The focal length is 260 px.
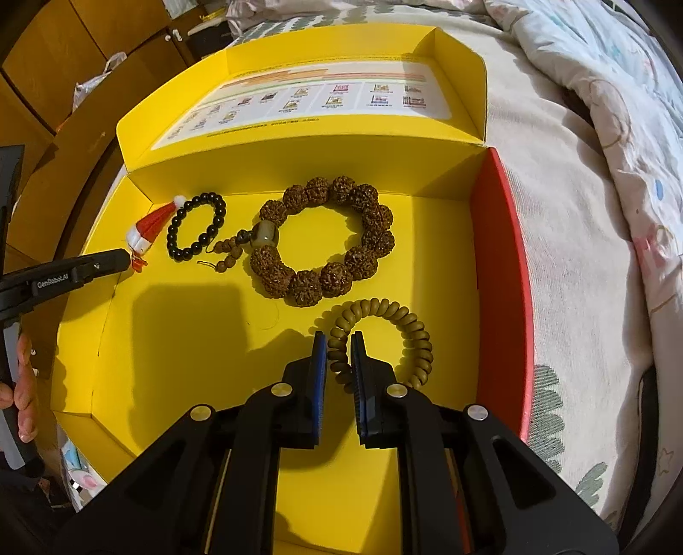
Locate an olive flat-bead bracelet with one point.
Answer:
(406,331)

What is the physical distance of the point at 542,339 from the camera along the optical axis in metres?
0.127

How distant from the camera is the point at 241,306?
164mm

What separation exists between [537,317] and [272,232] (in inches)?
7.20

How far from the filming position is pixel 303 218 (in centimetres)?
18.7

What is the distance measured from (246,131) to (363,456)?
22.8 centimetres

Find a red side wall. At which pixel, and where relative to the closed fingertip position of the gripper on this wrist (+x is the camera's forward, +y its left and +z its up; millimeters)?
[504, 273], offset (-18, -81, 37)

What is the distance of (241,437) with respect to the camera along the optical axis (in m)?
0.057

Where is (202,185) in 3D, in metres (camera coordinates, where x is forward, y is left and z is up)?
(0.205, 0.121, 0.080)

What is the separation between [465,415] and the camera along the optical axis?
0.064 metres

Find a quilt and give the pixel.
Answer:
(598, 127)

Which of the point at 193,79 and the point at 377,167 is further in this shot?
the point at 193,79

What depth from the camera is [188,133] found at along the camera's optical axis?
198mm

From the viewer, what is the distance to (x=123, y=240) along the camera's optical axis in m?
0.208

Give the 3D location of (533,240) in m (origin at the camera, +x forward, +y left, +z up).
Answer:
(0.153, -0.143, 0.025)

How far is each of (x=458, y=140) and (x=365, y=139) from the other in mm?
58

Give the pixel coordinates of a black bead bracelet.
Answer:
(197, 232)

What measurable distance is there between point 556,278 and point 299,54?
0.405m

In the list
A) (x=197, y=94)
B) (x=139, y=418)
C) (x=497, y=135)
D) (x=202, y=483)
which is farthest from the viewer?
(x=197, y=94)

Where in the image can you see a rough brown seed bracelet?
(326, 238)

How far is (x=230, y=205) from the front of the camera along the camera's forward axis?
208 millimetres

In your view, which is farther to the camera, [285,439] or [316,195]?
[316,195]

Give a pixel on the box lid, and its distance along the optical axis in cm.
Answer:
(324,98), 18.2 cm
